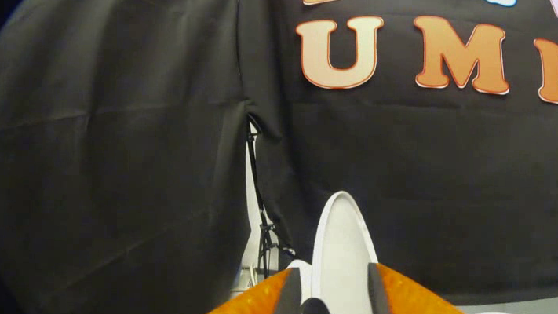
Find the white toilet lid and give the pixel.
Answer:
(342, 242)

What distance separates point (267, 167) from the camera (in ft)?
3.870

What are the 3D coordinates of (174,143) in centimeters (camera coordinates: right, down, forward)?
(-34.3, -5.2, 78.9)

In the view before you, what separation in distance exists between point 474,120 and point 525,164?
0.332 metres

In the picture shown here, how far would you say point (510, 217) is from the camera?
29.56 inches

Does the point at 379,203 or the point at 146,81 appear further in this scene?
the point at 379,203

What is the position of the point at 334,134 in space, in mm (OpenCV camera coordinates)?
(226, -107, 1033)

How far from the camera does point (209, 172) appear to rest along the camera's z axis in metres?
0.929

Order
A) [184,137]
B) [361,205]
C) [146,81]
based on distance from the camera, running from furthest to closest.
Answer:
[361,205] → [184,137] → [146,81]

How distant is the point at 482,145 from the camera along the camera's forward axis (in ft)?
2.525

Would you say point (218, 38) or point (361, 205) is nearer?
point (218, 38)

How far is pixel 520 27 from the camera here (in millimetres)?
579

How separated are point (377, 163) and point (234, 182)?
0.591 metres

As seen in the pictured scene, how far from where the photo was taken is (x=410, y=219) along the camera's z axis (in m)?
0.967

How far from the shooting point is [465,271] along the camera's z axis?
0.895 metres

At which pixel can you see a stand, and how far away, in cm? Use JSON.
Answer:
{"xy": [264, 235], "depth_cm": 127.5}

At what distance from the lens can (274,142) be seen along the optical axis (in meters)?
1.157

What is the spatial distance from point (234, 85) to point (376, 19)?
655mm

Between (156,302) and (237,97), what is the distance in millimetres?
941
